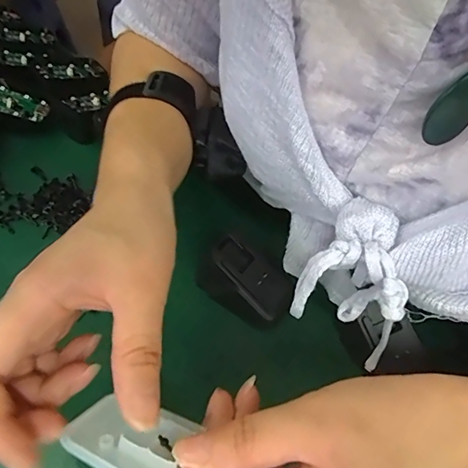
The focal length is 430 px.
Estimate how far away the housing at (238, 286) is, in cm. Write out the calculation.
Endpoints: (206, 251), (285, 314)
True span ≈ 7.1 cm
Apparent span = sqrt((285 - 206)^2 + (314 - 251)^2) = 101 px
Distance from the camera = focal length * true span / apparent span = 430 * 7.1 / 101 = 30.2 cm
